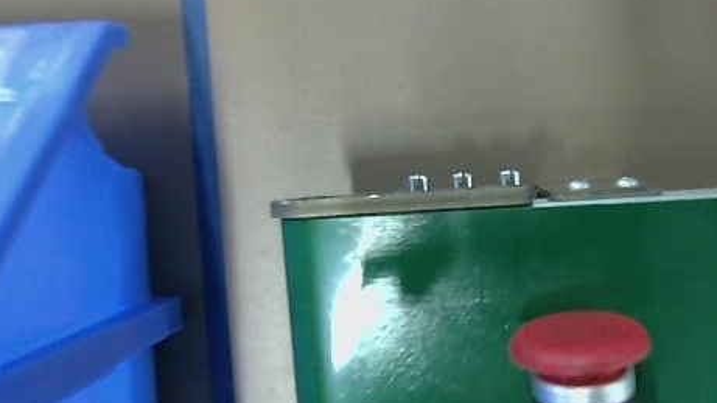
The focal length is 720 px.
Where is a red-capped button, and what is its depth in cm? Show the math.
Pixel: (579, 347)
Edges: (509, 348), (650, 348)
Size in the image = 650 - 509 = 141 px
Actual size ≈ 4.2 cm
Distance from the camera = focal length * actual size / size in the image = 720 * 4.2 / 141 = 21.4 cm
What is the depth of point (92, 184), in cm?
24.9
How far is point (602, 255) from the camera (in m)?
0.219
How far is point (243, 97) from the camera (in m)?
0.289
